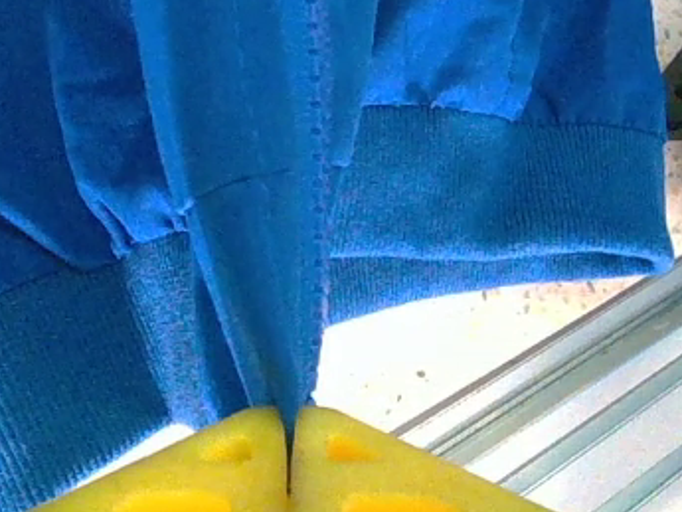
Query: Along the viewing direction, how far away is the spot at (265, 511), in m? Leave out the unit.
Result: 0.071
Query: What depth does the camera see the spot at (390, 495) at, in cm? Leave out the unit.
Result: 7.5
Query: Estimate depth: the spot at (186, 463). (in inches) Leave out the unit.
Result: 3.1
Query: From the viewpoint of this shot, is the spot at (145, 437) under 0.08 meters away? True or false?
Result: False
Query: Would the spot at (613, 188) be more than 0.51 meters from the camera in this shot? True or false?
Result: False
